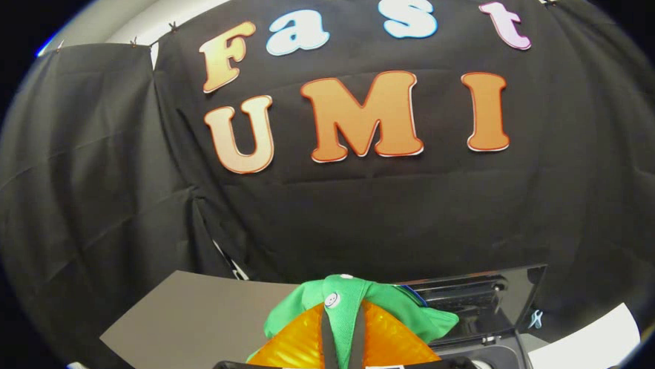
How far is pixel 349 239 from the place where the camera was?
891mm

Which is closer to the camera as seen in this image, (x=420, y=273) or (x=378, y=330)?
(x=378, y=330)

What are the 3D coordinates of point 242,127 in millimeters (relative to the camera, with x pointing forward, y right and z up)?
(843, -320, 250)

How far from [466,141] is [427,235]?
418mm

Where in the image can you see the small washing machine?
[515,367]

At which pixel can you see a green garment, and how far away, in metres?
(344, 300), 0.120 metres

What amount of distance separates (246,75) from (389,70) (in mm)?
519

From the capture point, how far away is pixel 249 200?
941mm

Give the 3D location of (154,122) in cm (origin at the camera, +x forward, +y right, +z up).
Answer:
(79.4, -75.0, 32.3)

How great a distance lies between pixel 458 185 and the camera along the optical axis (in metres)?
0.74

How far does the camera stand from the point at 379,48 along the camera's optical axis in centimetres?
67.0

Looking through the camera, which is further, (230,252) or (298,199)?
(230,252)

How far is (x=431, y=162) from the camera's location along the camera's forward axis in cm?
74.5

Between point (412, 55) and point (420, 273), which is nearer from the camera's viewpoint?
point (412, 55)

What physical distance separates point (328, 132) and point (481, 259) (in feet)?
2.75

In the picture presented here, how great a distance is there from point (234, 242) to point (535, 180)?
1.35 m

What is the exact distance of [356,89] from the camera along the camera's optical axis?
2.388 ft

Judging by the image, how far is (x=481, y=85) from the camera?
2.058 feet

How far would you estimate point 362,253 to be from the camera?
2.941 feet
